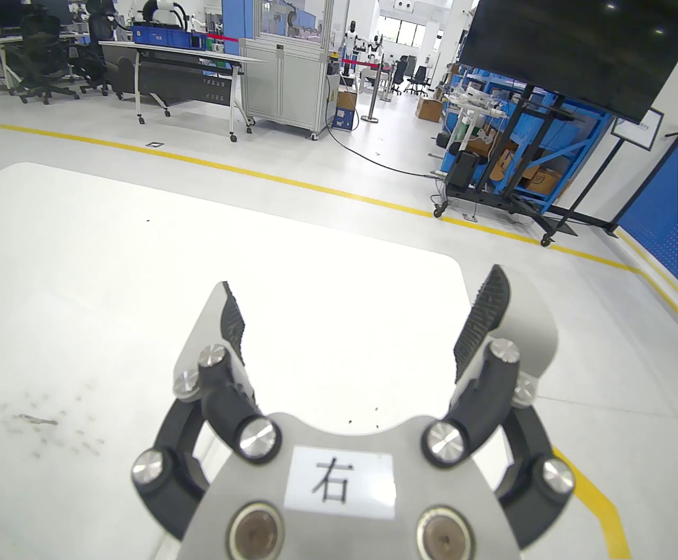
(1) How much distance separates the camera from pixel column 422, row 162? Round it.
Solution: Around 314 cm.
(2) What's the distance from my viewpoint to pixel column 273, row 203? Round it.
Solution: Around 193 cm.
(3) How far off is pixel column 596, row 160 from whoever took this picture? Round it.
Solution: Around 223 cm.
